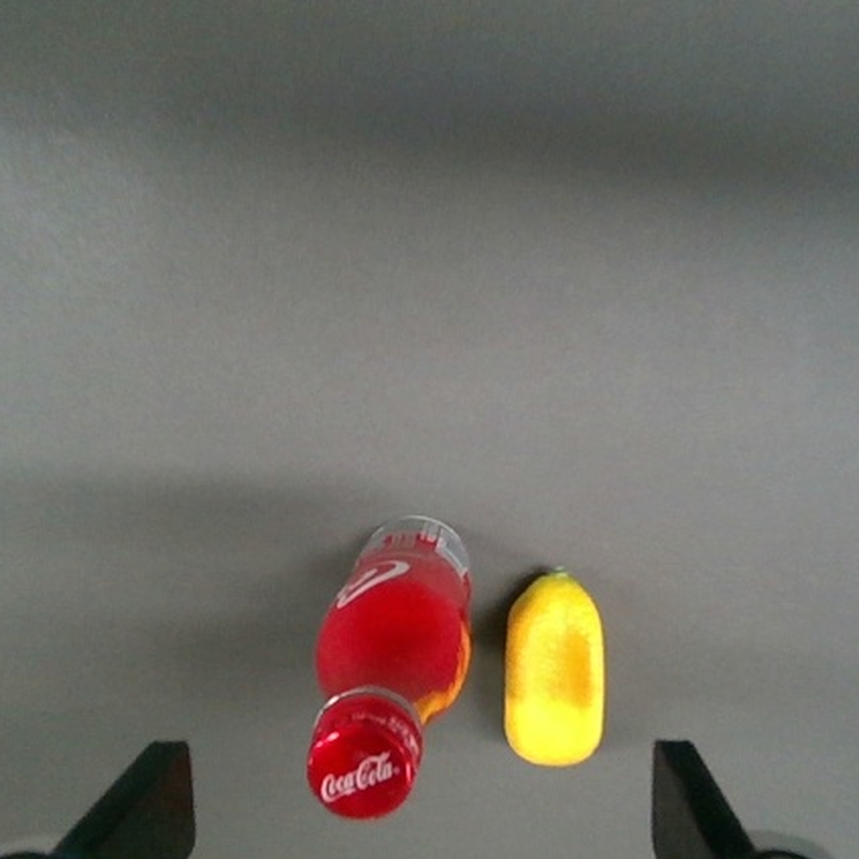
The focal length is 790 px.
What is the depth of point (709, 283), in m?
0.344
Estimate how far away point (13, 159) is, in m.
0.335
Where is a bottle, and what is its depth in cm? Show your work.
Position in the image: (397, 628)
Endpoints: (318, 661), (465, 674)
Size in pixels = sqrt((465 - 318)^2 + (674 - 661)^2) = 148 px
Real size ≈ 4.8 cm
Depth = focal length * real size / size in pixels = 790 * 4.8 / 148 = 25.6 cm
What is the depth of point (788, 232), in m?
0.341
